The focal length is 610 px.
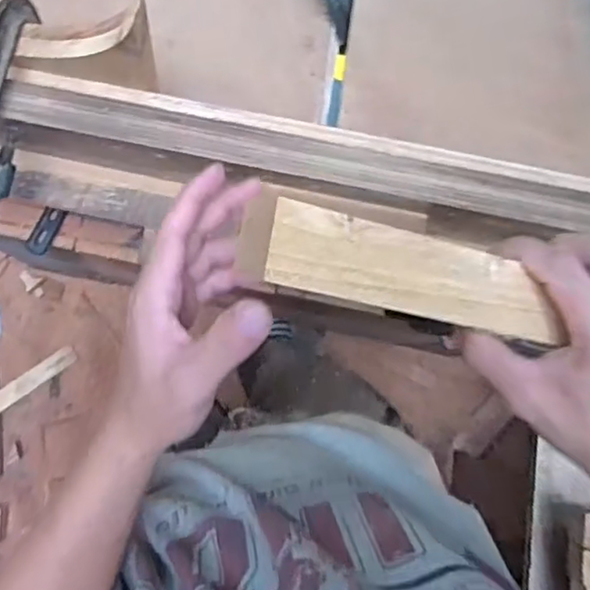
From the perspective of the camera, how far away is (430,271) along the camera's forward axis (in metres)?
0.345

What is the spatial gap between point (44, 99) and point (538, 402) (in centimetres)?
41.7

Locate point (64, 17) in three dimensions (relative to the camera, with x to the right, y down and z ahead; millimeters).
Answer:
(-251, -299, 587)

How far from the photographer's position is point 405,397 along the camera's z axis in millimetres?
1590

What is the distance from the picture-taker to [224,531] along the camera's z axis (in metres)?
0.403

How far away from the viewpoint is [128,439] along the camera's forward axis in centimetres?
35.0

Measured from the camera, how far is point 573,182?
1.865 ft

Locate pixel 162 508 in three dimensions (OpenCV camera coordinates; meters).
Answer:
(-0.094, 0.134, 0.446)

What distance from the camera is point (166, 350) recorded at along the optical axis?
335 millimetres

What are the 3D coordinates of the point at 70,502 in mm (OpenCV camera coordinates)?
(-126, 108, 358)

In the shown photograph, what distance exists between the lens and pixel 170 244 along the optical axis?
1.094ft

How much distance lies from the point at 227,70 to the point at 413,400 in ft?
3.714

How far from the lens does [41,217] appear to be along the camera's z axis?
88.2cm

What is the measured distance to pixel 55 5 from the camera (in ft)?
1.931

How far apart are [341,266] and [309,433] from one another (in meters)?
0.265
